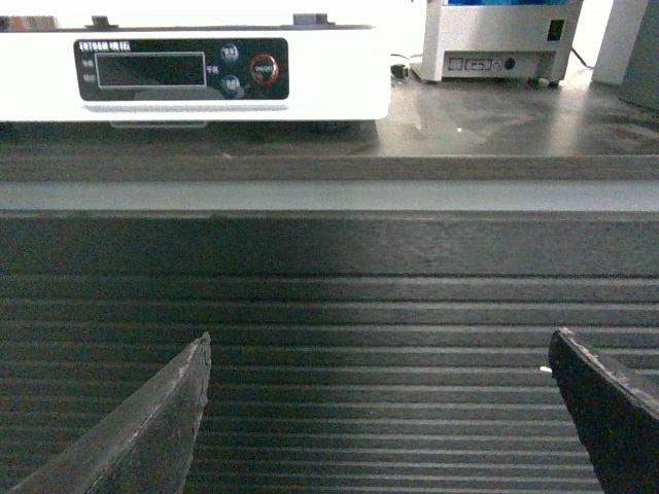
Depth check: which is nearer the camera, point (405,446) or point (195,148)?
point (195,148)

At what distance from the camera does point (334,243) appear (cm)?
29.1

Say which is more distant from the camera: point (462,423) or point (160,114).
point (462,423)

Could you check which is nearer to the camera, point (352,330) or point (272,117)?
point (272,117)

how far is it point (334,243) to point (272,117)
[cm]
9.4

